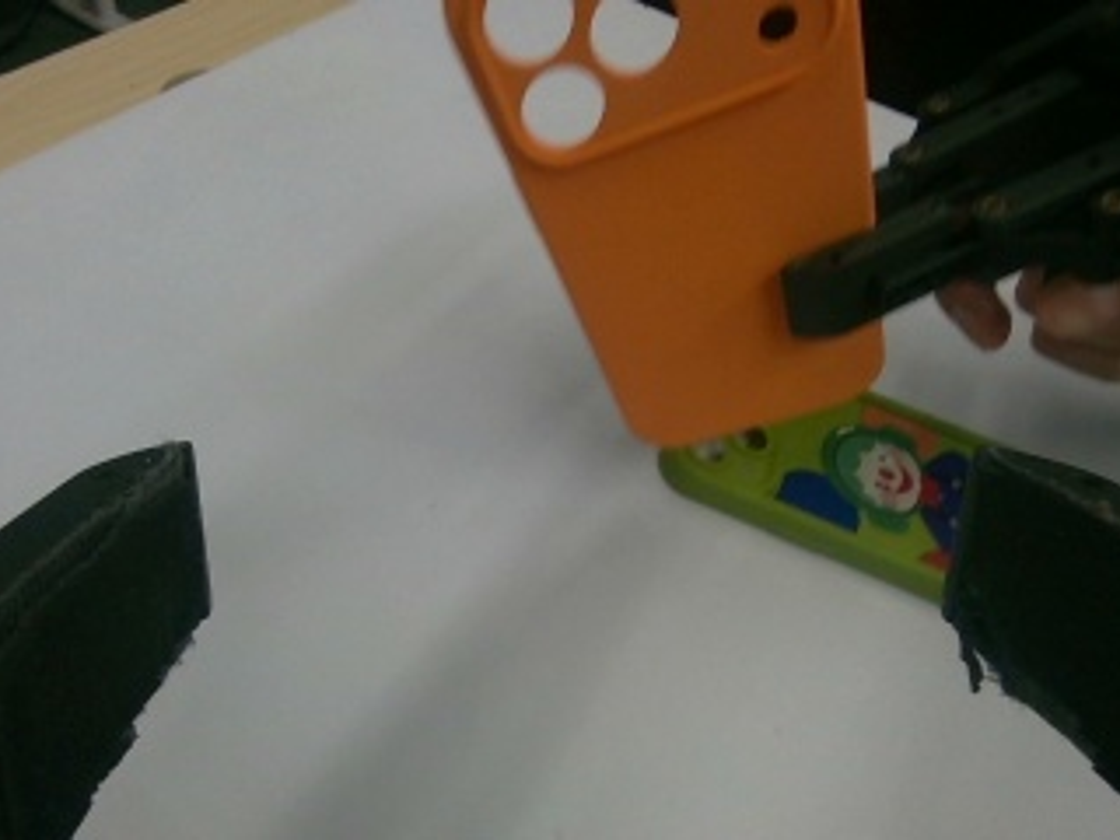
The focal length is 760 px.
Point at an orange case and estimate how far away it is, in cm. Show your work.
Location: (712, 183)
Edge pixels: (541, 223), (869, 202)
Size in the image = √((869 - 541)² + (223 - 202)²) = 329 px
Actual size ≈ 7.5 cm
Depth = focal length × actual size / size in the image = 760 × 7.5 / 329 = 17.3 cm
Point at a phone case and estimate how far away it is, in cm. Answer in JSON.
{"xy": [845, 481], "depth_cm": 26.6}
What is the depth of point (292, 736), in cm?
20.1
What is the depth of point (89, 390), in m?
0.26
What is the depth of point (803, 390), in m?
0.21
